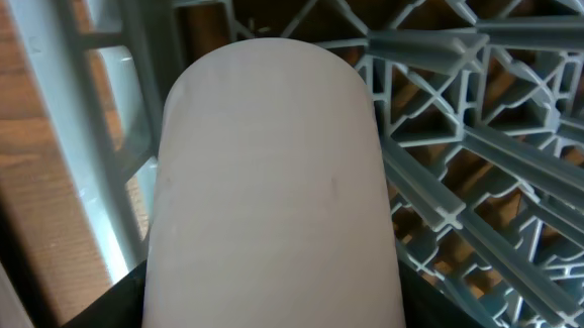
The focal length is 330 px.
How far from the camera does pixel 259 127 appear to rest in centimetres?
7.9

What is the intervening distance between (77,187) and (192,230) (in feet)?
0.14

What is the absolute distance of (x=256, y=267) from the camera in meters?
0.07

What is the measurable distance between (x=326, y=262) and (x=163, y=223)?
0.04 meters

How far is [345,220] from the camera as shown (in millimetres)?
74

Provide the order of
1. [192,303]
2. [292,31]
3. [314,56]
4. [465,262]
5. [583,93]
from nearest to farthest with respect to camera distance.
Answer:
[192,303], [314,56], [292,31], [583,93], [465,262]

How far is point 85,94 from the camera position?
82mm

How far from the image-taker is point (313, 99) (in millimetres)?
84

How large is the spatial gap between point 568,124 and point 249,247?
194 millimetres

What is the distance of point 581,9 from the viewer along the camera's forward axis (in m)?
0.16

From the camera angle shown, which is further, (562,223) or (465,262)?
(465,262)

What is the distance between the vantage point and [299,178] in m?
0.07

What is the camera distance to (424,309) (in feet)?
0.23

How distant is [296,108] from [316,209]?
26 millimetres

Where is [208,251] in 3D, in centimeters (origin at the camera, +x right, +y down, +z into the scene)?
(-1.8, 1.9, 6.8)

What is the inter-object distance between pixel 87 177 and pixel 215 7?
4.19 inches

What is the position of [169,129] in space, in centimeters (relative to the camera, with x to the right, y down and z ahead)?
(-3.4, -1.0, 9.0)

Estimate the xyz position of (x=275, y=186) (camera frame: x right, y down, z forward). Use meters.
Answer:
(-0.004, 0.005, 0.073)

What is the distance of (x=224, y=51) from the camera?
3.52 inches

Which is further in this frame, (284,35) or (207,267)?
(284,35)

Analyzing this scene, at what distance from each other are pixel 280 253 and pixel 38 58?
0.07m

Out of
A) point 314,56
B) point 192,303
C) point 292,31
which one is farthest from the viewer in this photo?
point 292,31

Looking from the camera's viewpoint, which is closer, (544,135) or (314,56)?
(314,56)
